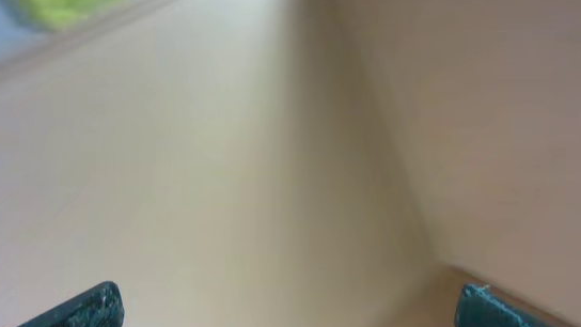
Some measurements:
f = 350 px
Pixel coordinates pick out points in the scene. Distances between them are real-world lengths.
Q: How far would I have to move to get from pixel (142, 283) to pixel (533, 193) in a straight line? Roughly is fine. Say it as you would aloud.
A: Six hundred eighteen millimetres.
Q: Tell me how far into the scene pixel (152, 151) sits, measured from the camera. Roughly is fine. Say it as you would aloud.
A: Five hundred forty-one millimetres.
Q: What distance is pixel (533, 193) from the camera at? Roughly is fine. Say it as you would aloud.
A: Five hundred six millimetres.
Q: How far away does pixel (19, 199) sit from the point where this was shot? Roughly is fine. Say it as you would aloud.
A: Four hundred seventy-nine millimetres.
Q: Please determine how far apart pixel (379, 173) and pixel (152, 151) are. Roughly is fine. Say it as you would aloud.
A: Four hundred thirty-one millimetres.
Q: How much more distant from the viewpoint is pixel (142, 283) than pixel (550, 104)? Roughly is fine. Say it as you would aloud.
A: One hundred thirty-two millimetres.
Q: For pixel (76, 247) and pixel (379, 173), which is farther from the camera?
A: Pixel (379, 173).
Q: Give me the direct distance from pixel (76, 247) to pixel (550, 104). Roughly is fine. Say it as you would aloud.
A: Six hundred seventy-five millimetres.
